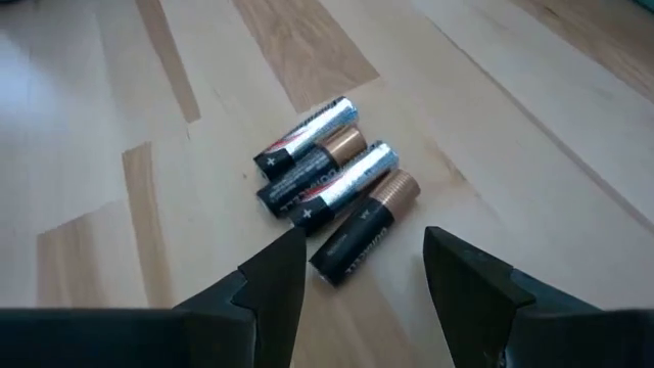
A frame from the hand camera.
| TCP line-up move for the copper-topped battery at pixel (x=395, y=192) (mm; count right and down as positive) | [+14, -10] |
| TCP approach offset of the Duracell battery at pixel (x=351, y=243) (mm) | 6 |
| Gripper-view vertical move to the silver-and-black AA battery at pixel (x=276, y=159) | up |
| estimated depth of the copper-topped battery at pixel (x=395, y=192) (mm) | 124 |
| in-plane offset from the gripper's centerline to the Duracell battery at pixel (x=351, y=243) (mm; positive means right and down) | [-4, +4] |
